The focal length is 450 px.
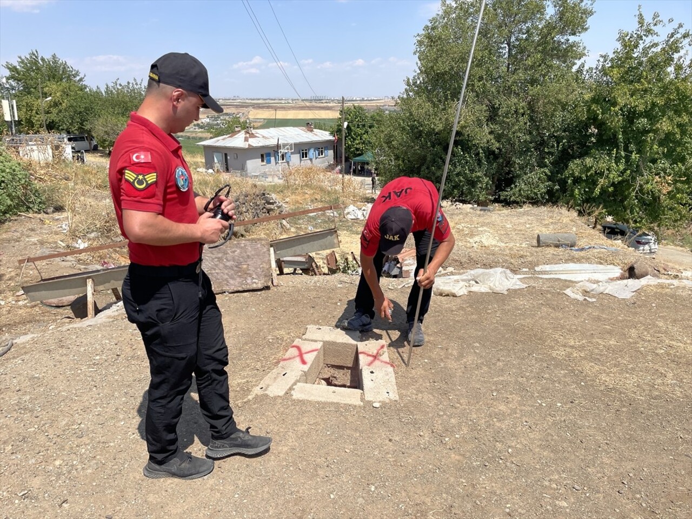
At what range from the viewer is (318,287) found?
5.84 meters

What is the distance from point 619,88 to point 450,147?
14078mm

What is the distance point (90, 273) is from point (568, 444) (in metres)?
5.36

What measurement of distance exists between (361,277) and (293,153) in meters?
48.0

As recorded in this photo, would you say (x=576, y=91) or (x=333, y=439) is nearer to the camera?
(x=333, y=439)

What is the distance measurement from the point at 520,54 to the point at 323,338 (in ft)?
56.5

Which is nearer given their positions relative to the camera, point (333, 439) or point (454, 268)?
point (333, 439)

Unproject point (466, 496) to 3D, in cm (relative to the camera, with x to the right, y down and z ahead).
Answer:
(68, 135, 256)

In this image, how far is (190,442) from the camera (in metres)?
2.90

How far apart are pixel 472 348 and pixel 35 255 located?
26.5 ft

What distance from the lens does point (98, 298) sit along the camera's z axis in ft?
22.6

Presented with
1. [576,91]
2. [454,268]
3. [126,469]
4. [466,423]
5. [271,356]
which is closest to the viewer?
[126,469]

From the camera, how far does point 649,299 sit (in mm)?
5430

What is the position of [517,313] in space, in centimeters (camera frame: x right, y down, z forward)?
(191, 60, 504)

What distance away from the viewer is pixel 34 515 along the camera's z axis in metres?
2.37

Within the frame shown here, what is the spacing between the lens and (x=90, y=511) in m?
2.40

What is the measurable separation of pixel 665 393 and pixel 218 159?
4634 cm

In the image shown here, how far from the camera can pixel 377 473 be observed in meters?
2.70

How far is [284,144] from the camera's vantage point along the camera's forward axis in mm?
47375

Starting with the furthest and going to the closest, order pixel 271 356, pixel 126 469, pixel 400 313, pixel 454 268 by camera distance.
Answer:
pixel 454 268, pixel 400 313, pixel 271 356, pixel 126 469

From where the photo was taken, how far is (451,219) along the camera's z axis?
12250 mm

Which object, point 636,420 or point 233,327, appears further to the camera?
point 233,327

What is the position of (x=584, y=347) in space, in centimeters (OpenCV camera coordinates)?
(227, 84, 429)
